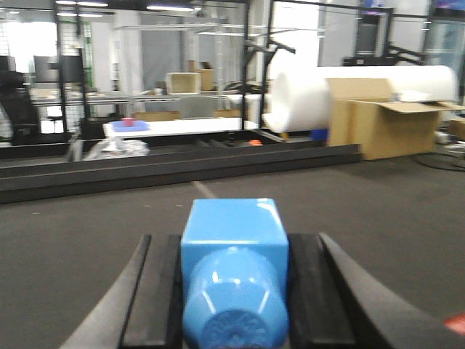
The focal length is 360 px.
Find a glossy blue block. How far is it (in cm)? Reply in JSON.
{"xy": [235, 245], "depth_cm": 9.9}
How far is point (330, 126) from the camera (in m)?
1.598
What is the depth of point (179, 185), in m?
1.216
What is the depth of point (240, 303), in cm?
8.4
